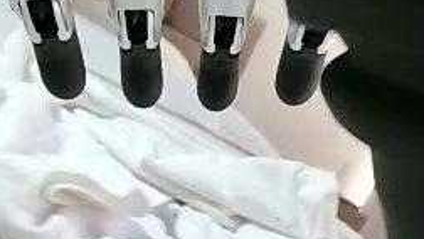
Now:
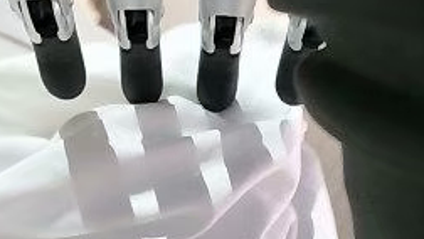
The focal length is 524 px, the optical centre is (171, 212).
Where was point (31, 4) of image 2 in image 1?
on the gripper
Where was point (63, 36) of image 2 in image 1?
on the gripper
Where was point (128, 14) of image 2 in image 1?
on the gripper
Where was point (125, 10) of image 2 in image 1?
on the gripper
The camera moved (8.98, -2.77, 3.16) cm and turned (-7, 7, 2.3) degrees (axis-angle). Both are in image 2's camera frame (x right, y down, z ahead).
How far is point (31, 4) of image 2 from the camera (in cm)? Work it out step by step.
Match in image 1: it moves with the camera, so can't triangulate
Depth ≈ 13.1 cm
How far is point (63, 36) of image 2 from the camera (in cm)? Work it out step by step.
Match in image 1: it moves with the camera, so can't triangulate
Depth ≈ 14.0 cm
